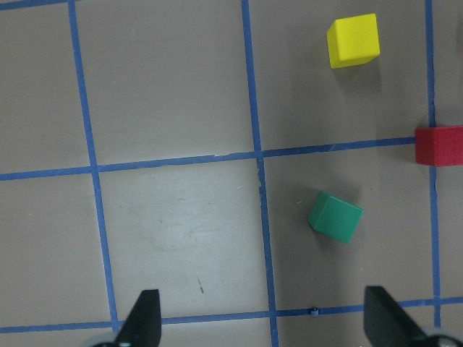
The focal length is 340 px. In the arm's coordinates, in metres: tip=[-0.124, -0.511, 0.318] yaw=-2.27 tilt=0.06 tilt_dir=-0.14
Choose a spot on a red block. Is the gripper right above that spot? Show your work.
Red block: at (438, 144)
Going straight down, the gripper lands at: (251, 200)
Gap right in the picture ≈ 0.233 m
Gap up in the picture ≈ 0.074 m
Picture right, in the arm's axes = (cos(yaw), sin(yaw)) = (cos(-2.27), sin(-2.27)) = (-0.644, -0.765)
Picture up, in the arm's axes = (-sin(yaw), cos(yaw)) = (0.765, -0.644)
Move = gap right × picture right + gap up × picture up = 0.233 × (-0.644, -0.765) + 0.074 × (0.765, -0.644) = (-0.093, -0.226) m
New position = tip + move = (-0.124, -0.511) + (-0.093, -0.226) = (-0.217, -0.737) m
Length of the move = √((-0.093)² + (-0.226)²) = 0.244 m
Lined up (within 0.02 m)? 0.244 ≥ 0.02, so no
